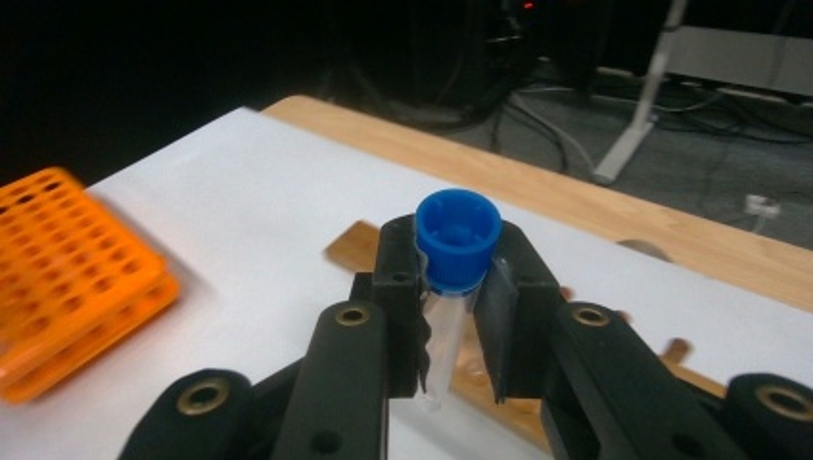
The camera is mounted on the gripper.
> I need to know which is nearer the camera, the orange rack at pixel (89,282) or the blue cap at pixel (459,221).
blue cap
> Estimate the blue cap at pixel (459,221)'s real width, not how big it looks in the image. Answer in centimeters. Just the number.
1.4
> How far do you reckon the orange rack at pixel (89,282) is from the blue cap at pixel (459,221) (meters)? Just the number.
0.338
